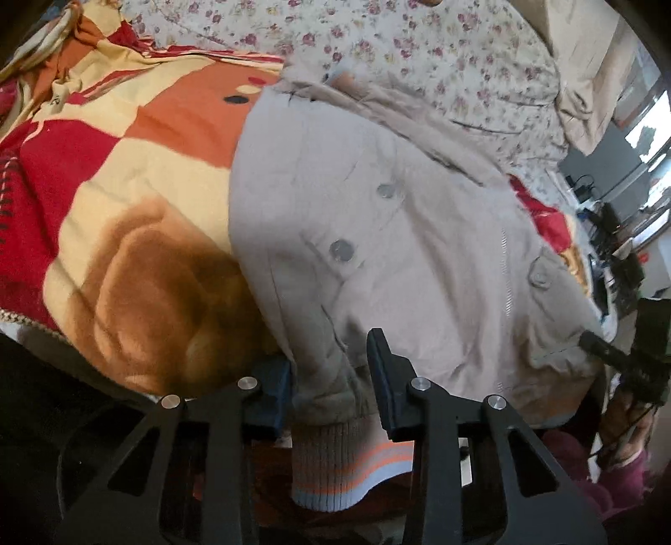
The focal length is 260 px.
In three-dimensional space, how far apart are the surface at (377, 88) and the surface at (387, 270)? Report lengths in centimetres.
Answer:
26 cm
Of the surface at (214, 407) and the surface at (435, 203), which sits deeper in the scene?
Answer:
the surface at (435, 203)
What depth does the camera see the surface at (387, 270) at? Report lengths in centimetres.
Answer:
17 cm
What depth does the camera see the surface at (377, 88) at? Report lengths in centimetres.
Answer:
27 cm
